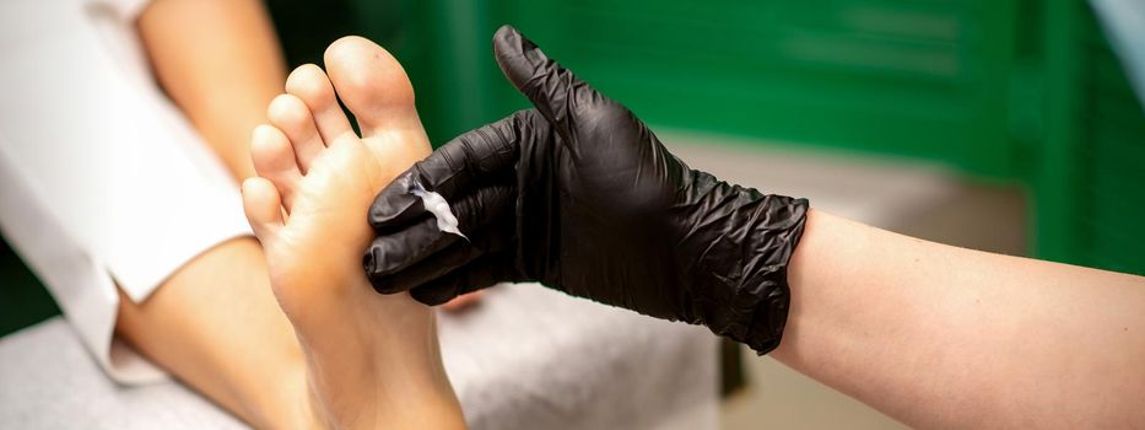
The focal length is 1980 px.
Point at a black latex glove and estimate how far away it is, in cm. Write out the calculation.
Pixel: (589, 214)
Endpoints: (394, 181), (788, 258)
Apparent size = sqrt((788 - 394)**2 + (258 - 181)**2) = 401 px
Real size ~ 21.0 cm
Depth = focal length * real size / apparent size = 1980 * 21.0 / 401 = 103.7 cm
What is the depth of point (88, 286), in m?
1.202
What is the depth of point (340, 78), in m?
1.031
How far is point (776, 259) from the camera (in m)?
1.034
